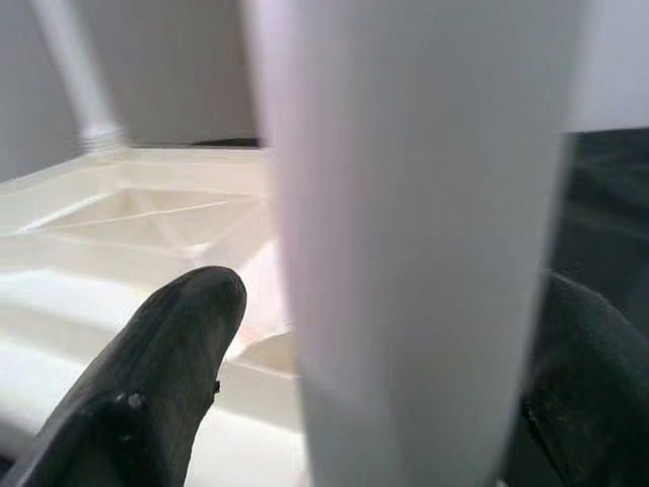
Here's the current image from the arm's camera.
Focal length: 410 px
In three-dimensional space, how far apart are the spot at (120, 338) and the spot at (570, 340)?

7.1 centimetres

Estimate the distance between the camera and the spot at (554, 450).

6.8 centimetres

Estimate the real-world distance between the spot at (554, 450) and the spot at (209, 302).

6.6 centimetres

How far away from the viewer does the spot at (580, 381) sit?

6.3 centimetres

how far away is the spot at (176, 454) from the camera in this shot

6.3 centimetres

